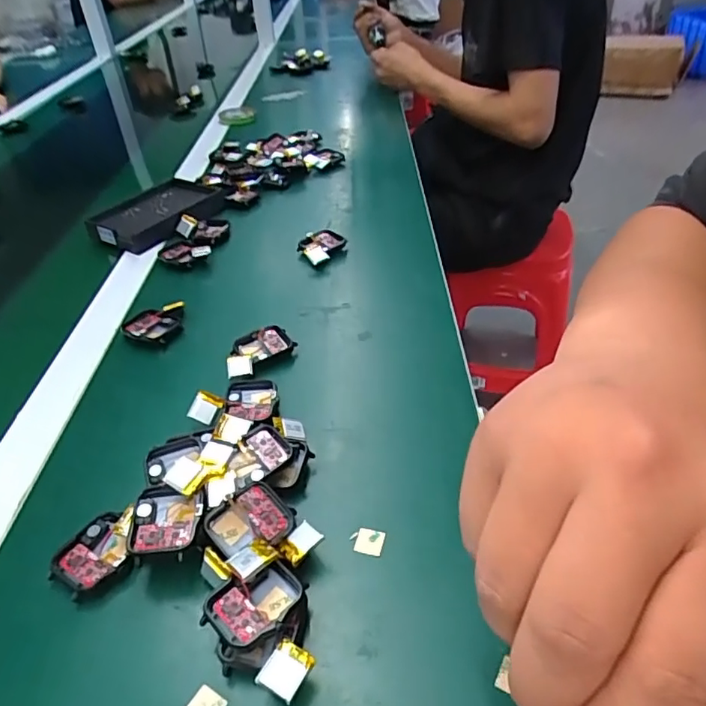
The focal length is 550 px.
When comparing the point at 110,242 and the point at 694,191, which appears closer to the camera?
the point at 694,191

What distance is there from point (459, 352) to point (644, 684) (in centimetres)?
31.7

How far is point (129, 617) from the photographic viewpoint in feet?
0.96

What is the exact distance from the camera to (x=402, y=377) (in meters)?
0.43

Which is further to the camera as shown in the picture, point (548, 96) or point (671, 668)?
point (548, 96)

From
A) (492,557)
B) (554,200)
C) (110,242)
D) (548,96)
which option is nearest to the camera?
(492,557)

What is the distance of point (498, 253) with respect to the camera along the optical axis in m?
1.10

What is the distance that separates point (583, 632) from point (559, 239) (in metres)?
1.12

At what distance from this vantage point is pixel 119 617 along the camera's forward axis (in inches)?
11.49

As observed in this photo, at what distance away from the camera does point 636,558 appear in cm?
13.1

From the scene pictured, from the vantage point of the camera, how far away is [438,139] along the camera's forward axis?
1.04 metres

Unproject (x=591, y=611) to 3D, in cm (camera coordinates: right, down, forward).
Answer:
(5.6, 6.1, 13.1)

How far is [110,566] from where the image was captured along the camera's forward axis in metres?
0.30

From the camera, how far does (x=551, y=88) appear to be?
33.65 inches

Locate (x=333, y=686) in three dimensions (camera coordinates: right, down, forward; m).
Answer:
(-0.009, 0.157, 0.260)

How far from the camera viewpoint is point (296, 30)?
2.00m

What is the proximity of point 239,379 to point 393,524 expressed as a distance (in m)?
0.16

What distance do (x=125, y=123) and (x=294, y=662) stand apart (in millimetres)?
1720

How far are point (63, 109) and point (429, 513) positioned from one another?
123.6cm

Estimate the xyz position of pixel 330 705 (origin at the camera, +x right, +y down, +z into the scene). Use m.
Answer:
(-0.010, 0.162, 0.254)

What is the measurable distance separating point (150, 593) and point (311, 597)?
88mm

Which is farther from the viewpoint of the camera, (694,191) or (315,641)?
(694,191)

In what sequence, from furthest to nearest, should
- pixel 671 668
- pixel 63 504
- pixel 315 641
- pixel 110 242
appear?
pixel 110 242 > pixel 63 504 > pixel 315 641 > pixel 671 668
